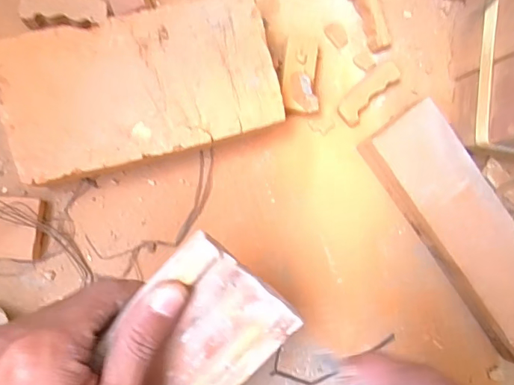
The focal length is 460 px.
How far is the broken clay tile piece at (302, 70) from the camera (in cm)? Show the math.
Edge pixels: (299, 36), (301, 114)
Physical size ~ 6.3 cm
Size in the image = sqrt((301 - 299)**2 + (114 - 36)**2) = 78 px
Depth = focal length * physical size / size in the image = 460 * 6.3 / 78 = 37.2 cm
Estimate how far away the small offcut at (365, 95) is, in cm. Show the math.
Edge pixels: (394, 63), (342, 119)
Physical size ~ 6.5 cm
Size in the image = sqrt((394 - 342)**2 + (119 - 63)**2) = 76 px
Depth = focal length * physical size / size in the image = 460 * 6.5 / 76 = 39.3 cm
